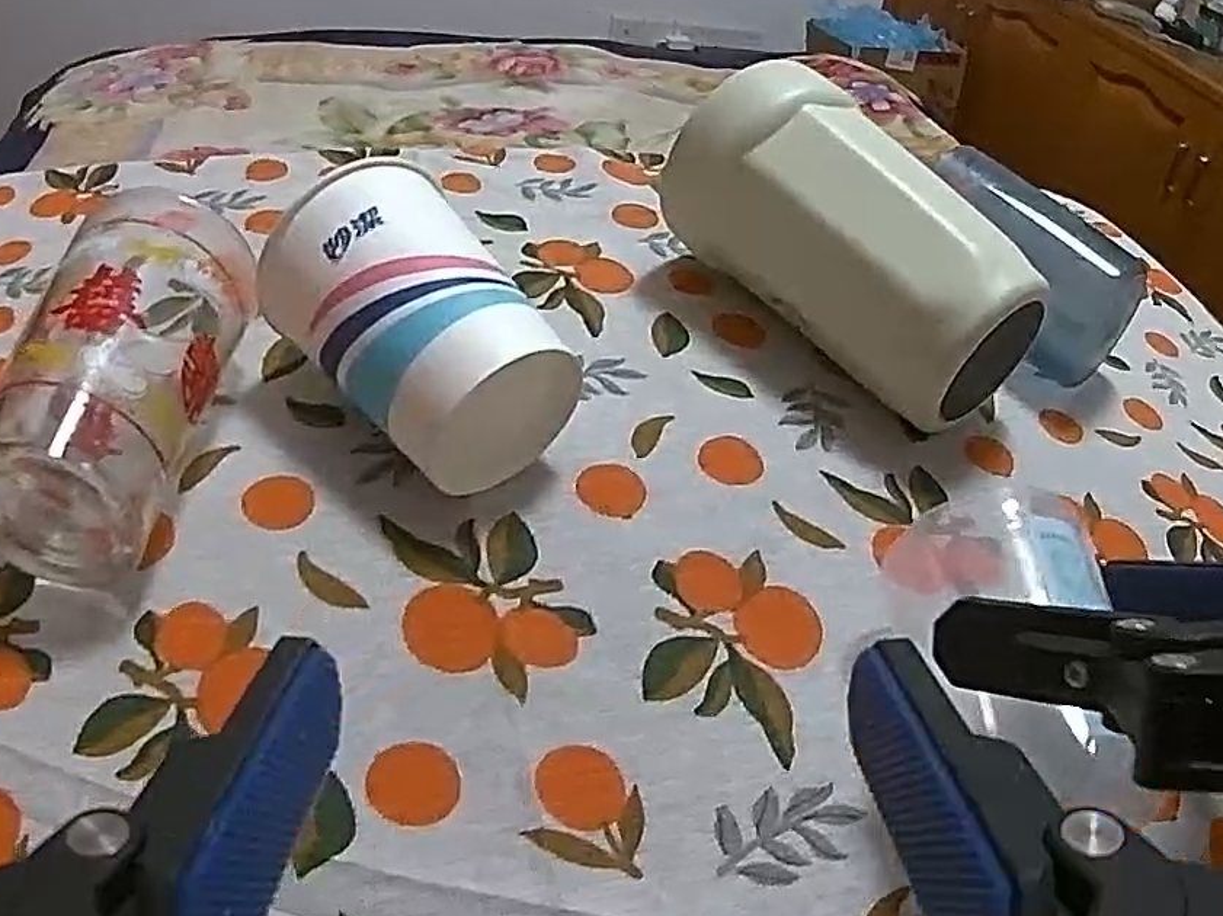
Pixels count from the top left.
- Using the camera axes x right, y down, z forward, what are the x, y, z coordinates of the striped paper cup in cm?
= (-5.9, -3.8, 23.1)
